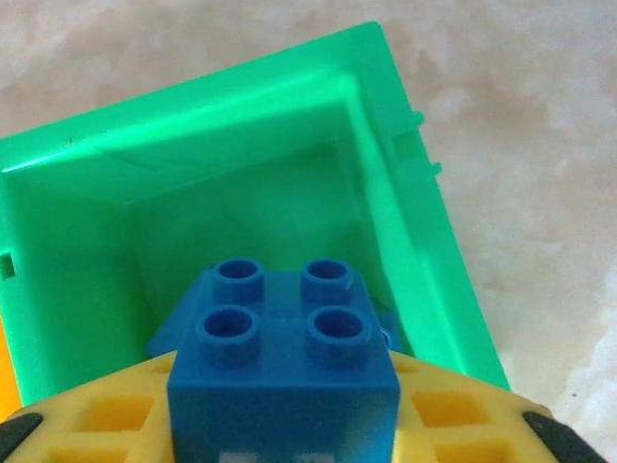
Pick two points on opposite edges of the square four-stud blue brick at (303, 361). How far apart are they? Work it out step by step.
True size: about 3.1 cm
Edges: (176, 361), (391, 361)
Size in the image = 391 - 176 = 215 px
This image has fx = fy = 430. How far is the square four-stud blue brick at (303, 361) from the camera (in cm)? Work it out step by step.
Depth = focal length * true size / size in the image = 430 * 3.1 / 215 = 6.2 cm
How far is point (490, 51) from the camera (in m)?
0.186
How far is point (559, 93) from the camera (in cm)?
18.2
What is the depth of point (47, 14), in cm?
20.6
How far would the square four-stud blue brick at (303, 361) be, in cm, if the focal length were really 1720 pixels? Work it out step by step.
Depth = focal length * true size / size in the image = 1720 * 3.1 / 215 = 24.8 cm
